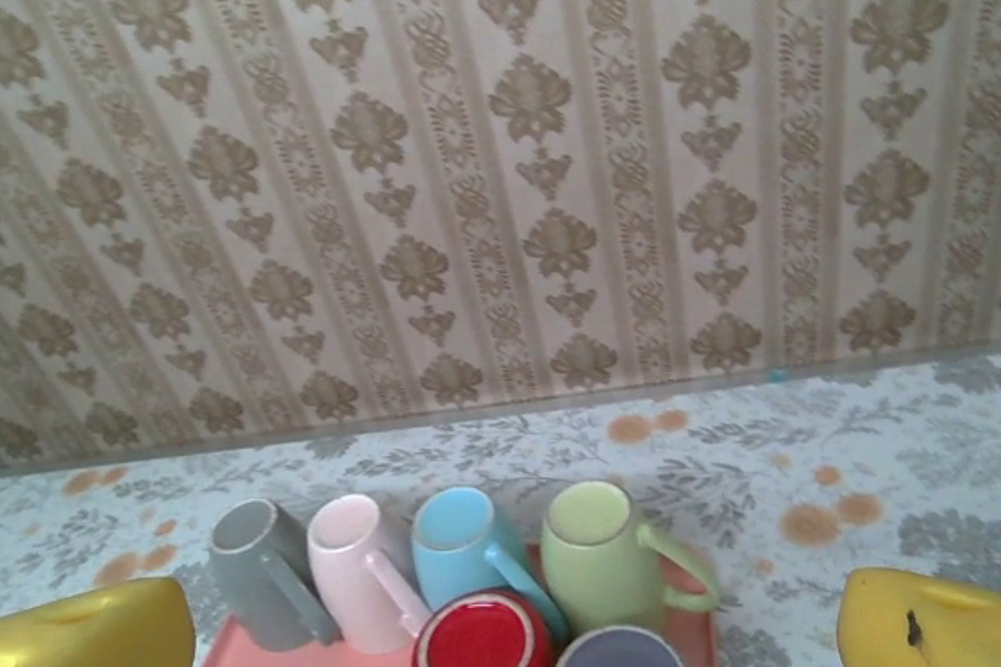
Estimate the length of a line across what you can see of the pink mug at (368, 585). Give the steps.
Actual size: about 11.9 cm
Edge pixels: (345, 496), (386, 651)
Apparent size = sqrt((386 - 345)^2 + (651 - 496)^2) = 160 px
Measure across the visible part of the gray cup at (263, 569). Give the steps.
Actual size: about 11.8 cm
Edge pixels: (241, 503), (290, 648)
Apparent size = sqrt((290 - 241)^2 + (648 - 503)^2) = 153 px
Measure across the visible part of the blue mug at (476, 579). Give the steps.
Actual size: about 7.6 cm
Edge pixels: (429, 605), (527, 552)
Apparent size = sqrt((527 - 429)^2 + (605 - 552)^2) = 111 px
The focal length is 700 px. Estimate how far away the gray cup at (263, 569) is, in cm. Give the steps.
Distance = focal length * actual size / apparent size = 700 * 11.8 / 153 = 54.0 cm
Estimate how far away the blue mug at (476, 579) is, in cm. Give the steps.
Distance = focal length * actual size / apparent size = 700 * 7.6 / 111 = 47.9 cm
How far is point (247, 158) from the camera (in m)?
0.622
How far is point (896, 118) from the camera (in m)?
0.558
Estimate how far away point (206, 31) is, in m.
0.561
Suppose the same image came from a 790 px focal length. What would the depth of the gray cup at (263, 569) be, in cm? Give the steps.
Distance = focal length * actual size / apparent size = 790 * 11.8 / 153 = 60.9 cm
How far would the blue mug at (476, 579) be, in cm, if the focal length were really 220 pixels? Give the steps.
Distance = focal length * actual size / apparent size = 220 * 7.6 / 111 = 15.1 cm
